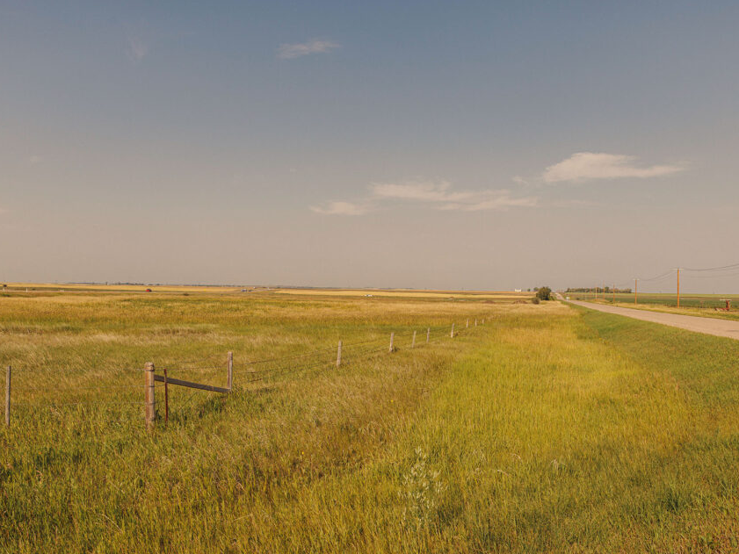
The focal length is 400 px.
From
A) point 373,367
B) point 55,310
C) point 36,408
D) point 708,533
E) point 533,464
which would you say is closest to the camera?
point 708,533

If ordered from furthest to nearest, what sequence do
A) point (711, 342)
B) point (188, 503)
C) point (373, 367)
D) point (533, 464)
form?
point (711, 342)
point (373, 367)
point (533, 464)
point (188, 503)

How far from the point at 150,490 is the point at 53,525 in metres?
1.01

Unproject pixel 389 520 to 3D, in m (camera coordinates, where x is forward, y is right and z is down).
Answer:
(4.40, 0.23, 2.72)

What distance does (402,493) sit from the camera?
500 cm

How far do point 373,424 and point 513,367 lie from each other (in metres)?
9.06

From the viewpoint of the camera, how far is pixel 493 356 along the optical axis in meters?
17.5

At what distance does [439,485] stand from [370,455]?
1.39 meters

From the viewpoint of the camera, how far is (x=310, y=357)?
1785 centimetres

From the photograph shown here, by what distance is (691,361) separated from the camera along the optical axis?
572 inches

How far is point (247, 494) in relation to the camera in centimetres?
513

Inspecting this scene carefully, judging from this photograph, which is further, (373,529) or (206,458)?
(206,458)

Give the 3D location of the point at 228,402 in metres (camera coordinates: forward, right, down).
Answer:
(9.75, -3.44, 3.09)

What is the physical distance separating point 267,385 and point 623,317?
40.6 meters

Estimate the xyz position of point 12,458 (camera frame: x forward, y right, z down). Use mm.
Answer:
(6293, -5591, 2869)

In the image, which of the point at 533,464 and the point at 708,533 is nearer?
the point at 708,533

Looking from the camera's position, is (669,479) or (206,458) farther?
(206,458)

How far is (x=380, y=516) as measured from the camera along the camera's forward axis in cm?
441

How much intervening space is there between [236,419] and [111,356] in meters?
11.4

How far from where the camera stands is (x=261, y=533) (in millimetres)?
4177

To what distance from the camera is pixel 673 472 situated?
5392 mm

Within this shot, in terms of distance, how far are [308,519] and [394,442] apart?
8.50 ft

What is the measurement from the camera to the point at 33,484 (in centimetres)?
542
